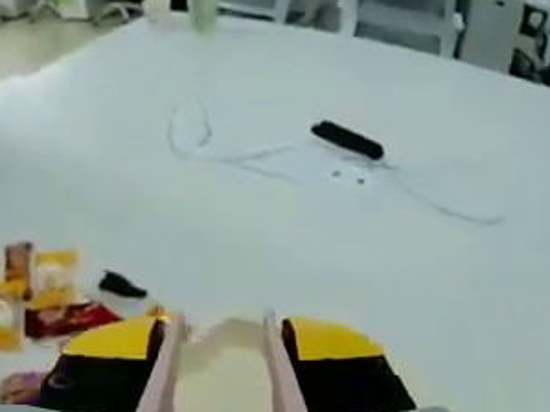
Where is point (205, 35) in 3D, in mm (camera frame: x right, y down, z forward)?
(-170, -422, 892)

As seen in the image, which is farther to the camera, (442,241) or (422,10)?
(422,10)

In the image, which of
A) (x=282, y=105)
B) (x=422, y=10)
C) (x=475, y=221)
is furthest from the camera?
(x=422, y=10)

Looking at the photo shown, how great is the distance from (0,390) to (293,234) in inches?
13.53

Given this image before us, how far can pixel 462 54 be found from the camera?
2.354 metres

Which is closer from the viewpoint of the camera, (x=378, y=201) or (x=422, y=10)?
(x=378, y=201)

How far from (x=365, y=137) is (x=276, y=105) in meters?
0.163

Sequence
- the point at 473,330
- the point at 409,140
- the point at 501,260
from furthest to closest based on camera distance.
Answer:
the point at 409,140, the point at 501,260, the point at 473,330

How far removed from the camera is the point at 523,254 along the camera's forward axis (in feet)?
1.392

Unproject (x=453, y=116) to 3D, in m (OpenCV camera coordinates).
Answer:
(0.340, -0.153, 0.666)

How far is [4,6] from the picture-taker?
3.210m

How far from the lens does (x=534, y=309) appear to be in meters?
0.365

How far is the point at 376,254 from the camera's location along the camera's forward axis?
1.389ft

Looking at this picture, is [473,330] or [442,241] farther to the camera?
[442,241]

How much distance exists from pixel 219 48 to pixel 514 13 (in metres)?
2.314

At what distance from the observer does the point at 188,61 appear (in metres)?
0.773

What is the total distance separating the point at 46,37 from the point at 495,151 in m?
3.654

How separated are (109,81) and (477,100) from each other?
76.2cm

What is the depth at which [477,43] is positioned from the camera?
2.261 metres

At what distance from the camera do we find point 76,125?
22.44 inches

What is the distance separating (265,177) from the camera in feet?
1.669

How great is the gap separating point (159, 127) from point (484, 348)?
535 mm

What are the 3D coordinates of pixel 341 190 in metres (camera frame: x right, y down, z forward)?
(0.085, -0.019, 0.498)
